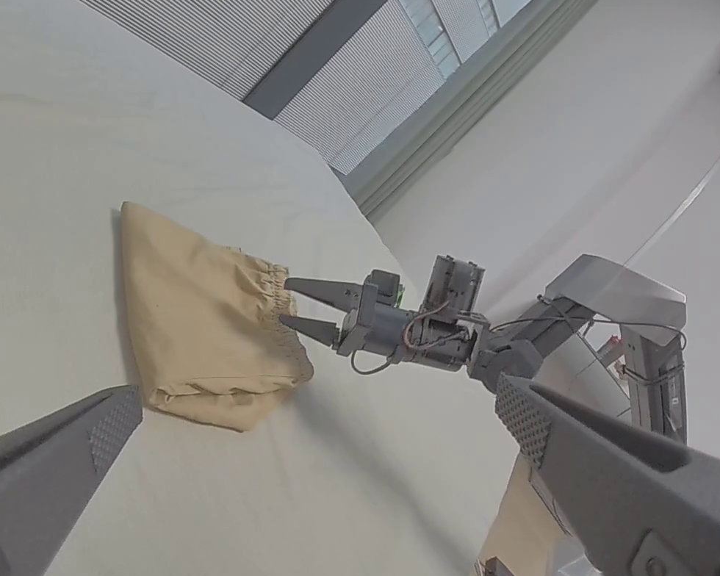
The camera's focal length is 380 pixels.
1. Please identify which of pixel <536, 286> and pixel <423, 34> is nearest the camera.
pixel <423, 34>
2. Based on this photo, what's the distance between pixel <616, 294> and pixel <536, 286>?
~2.39 metres
3. Could you tell me how far apart pixel <497, 459> and pixel <538, 514> really are?
~1.72 metres
4. I need to know which of pixel <616, 294> and pixel <457, 225> is farther from the camera.
pixel <457, 225>
5. Work out how far pixel <497, 459> is from the camera's viewpoint.
~0.92 metres
6. Is pixel <4, 105> or pixel <538, 514> the nearer one?
pixel <4, 105>
